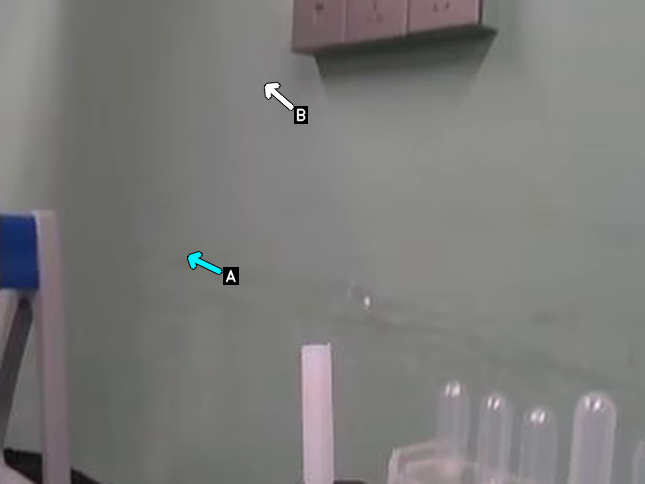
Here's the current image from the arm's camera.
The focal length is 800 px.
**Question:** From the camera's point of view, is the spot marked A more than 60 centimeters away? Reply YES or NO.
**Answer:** YES

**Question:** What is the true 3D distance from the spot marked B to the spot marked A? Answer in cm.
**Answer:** ~27.3 centimeters

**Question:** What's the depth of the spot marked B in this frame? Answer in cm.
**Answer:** ~104.2 centimeters

